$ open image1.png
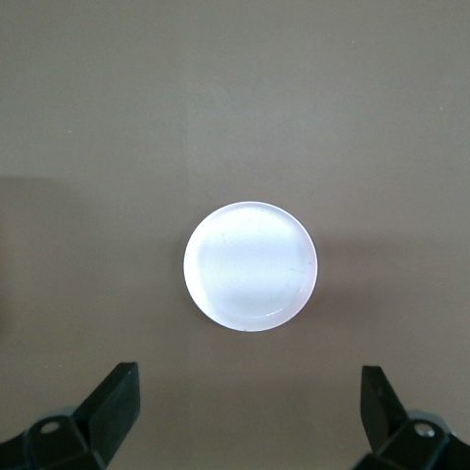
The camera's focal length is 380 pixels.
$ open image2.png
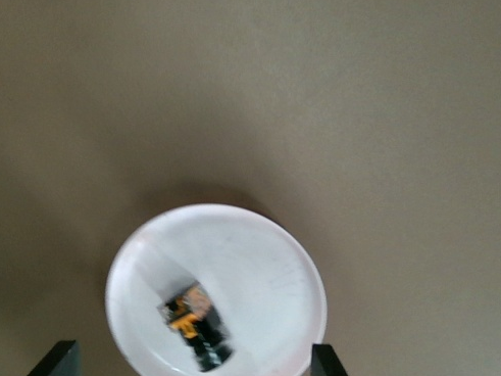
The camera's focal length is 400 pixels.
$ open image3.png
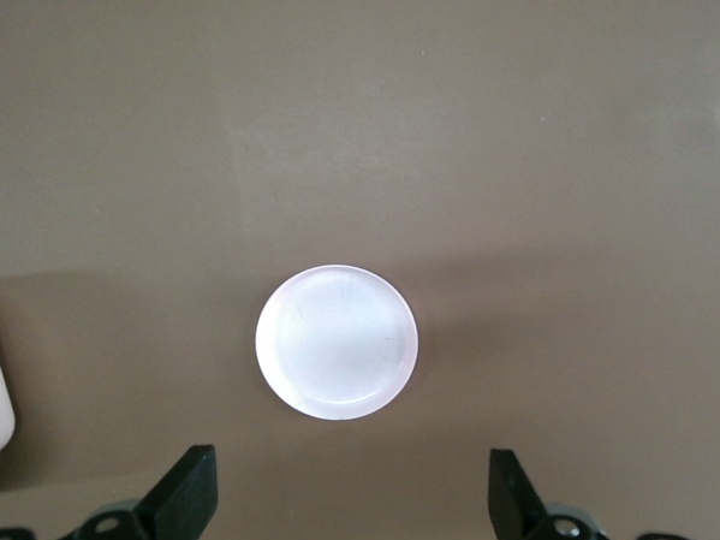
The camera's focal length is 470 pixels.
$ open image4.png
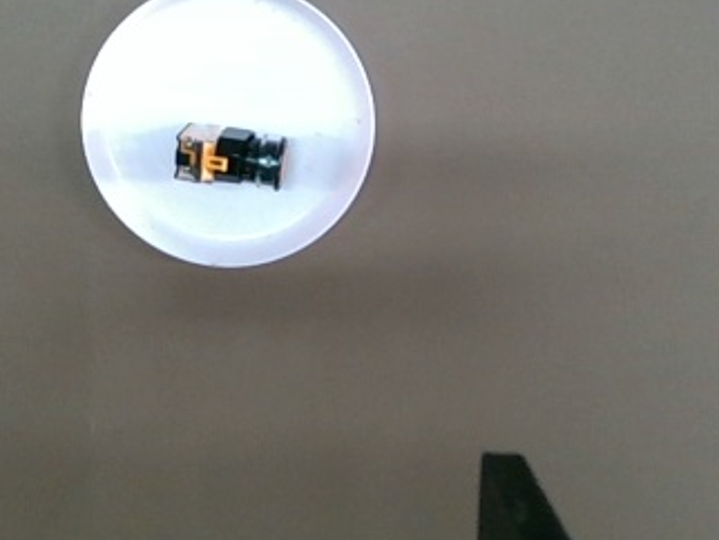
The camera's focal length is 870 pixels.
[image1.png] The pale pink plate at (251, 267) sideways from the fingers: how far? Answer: Left: 0.025 m.
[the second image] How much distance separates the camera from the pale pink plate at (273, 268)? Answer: 0.337 m.
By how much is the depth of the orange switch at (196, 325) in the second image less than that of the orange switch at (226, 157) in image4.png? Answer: 0.215 m.
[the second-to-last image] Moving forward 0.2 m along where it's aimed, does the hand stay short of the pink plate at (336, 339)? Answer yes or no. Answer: Yes.
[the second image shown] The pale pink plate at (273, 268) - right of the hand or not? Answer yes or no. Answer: Yes.
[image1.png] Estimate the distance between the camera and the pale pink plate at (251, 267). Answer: 0.543 m.
